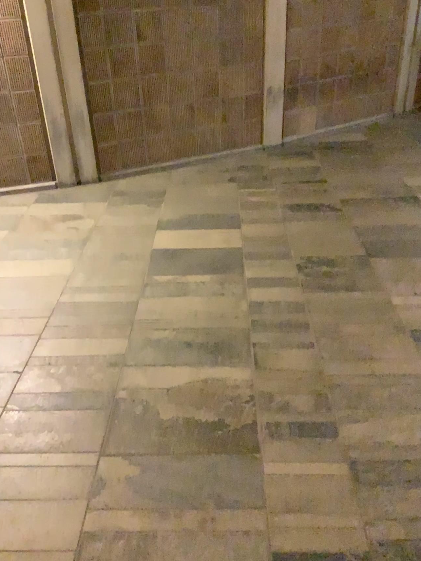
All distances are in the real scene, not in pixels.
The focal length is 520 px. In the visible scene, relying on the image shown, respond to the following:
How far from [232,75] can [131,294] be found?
2715 millimetres

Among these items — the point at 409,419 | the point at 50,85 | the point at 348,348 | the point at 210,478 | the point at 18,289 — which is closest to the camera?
the point at 210,478

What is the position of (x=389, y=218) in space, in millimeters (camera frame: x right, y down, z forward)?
(1255, -436, 3638)

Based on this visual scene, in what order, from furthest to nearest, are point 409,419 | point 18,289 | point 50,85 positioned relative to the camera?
point 50,85 > point 18,289 > point 409,419

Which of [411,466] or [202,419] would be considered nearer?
[411,466]

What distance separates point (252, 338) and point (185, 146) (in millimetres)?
2809

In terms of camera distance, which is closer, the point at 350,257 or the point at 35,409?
the point at 35,409

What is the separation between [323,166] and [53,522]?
3789mm

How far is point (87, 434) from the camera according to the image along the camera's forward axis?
205 cm

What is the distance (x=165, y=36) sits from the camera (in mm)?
4274

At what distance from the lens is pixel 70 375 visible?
2358 mm

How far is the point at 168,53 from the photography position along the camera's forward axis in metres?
4.35

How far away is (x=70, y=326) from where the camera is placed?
2.68 m

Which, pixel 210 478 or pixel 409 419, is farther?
pixel 409 419

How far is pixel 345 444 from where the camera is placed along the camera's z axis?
197cm

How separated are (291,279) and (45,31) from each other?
2.67 metres

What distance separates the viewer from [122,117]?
4.41 metres

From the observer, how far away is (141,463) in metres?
1.92

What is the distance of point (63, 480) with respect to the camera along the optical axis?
187 centimetres

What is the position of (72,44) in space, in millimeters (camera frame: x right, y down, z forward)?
(-1068, -1834, 3960)

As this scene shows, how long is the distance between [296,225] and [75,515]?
95.8 inches

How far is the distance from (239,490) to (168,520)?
26 cm

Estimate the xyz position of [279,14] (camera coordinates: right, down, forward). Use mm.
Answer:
(627, -2428, 4665)
